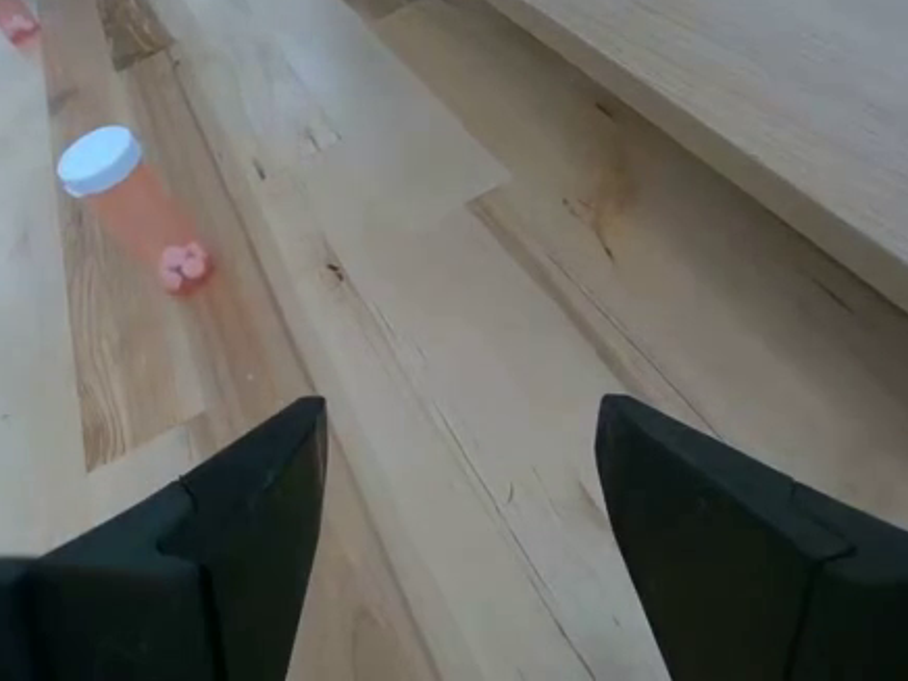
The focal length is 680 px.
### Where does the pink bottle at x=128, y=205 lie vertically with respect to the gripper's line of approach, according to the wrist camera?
0.3 inches up

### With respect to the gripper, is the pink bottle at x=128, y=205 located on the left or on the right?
Left

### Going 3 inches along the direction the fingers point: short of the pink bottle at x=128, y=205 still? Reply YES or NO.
YES

